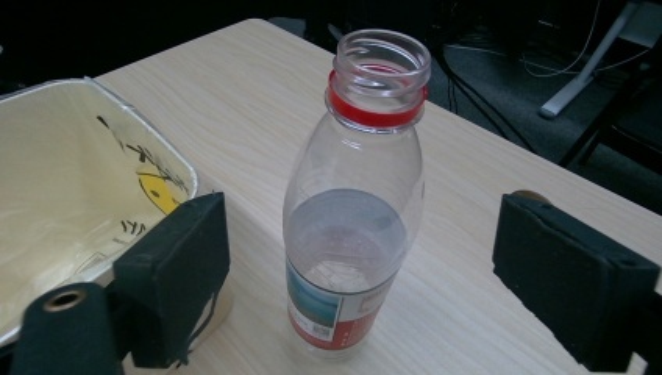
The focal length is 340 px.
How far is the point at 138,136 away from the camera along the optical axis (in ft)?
0.69

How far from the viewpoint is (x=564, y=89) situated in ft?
5.08

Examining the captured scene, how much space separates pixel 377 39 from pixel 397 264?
0.10m

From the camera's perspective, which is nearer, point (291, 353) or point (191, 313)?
point (191, 313)

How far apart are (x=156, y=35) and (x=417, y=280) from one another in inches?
38.22

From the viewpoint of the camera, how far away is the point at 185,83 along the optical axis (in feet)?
1.56

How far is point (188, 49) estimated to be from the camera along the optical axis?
1.760 ft

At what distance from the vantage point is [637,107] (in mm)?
856

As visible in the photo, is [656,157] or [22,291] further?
[656,157]

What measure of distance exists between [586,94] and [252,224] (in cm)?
186.9

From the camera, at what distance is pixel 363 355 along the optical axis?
0.26 meters

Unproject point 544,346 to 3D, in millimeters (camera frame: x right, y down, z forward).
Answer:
(168, 125, 265)

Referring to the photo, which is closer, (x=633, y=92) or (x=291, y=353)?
(x=291, y=353)

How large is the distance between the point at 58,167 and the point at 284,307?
201 mm

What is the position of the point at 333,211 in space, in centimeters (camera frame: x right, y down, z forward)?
(0.1, 1.0, 13.8)

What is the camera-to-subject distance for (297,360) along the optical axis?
0.25 m

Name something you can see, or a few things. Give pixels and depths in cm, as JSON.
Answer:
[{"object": "bottle", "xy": [355, 194], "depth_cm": 13.3}]

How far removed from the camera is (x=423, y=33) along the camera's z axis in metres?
1.63
